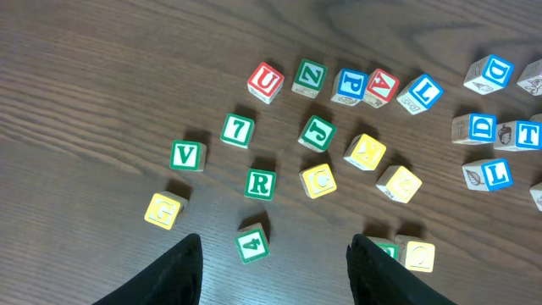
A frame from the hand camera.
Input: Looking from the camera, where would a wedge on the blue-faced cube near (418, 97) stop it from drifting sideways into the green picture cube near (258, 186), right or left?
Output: left
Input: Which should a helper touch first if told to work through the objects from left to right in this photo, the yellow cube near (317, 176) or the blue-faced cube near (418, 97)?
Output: the yellow cube
